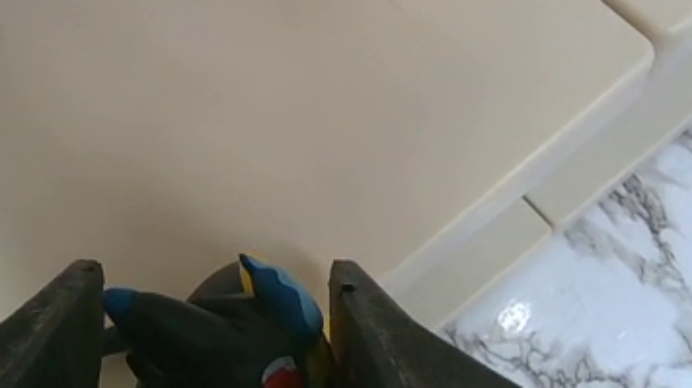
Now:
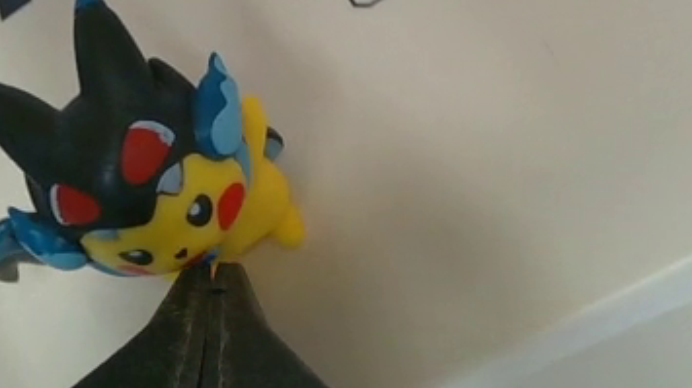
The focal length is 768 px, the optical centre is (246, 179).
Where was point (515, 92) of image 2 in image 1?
[373, 44]
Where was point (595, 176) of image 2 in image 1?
[452, 102]
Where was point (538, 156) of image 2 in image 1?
[404, 94]
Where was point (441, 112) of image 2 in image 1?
[315, 70]
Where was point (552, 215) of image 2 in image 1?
[426, 140]
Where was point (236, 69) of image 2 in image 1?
[113, 61]
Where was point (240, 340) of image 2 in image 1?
on the gripper
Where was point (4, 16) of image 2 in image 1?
out of view
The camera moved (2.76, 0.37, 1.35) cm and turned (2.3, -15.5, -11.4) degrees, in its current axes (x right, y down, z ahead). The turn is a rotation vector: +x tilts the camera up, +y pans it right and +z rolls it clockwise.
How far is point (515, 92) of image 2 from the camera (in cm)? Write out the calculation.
Same point in image 1: (373, 44)
Lens distortion: small
Without the rotation = (373, 44) rotated by (-2.3, 15.5, 11.4) degrees = (624, 117)
Disparity in x = 624 − 515 = 109 px
Pixels from centre = 624 − 246 = 378 px
Depth = (focal length × move right − pixels from centre × move ahead) / disparity = (768 × 2.76 − 378 × 1.35) / 109 = (2119.68 − 510.3) / 109 = 1609.38 / 109 = 14.8 cm
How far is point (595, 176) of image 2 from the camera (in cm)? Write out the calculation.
Same point in image 1: (452, 102)
Lens distortion: small
Without the rotation = (452, 102) rotated by (-2.3, 15.5, 11.4) degrees = (706, 195)
Disparity in x = 706 − 595 = 111 px
Pixels from centre = 706 − 246 = 460 px
Depth = (focal length × move right − pixels from centre × move ahead) / disparity = (768 × 2.76 − 460 × 1.35) / 111 = (2119.68 − 621) / 111 = 1498.68 / 111 = 13.5 cm
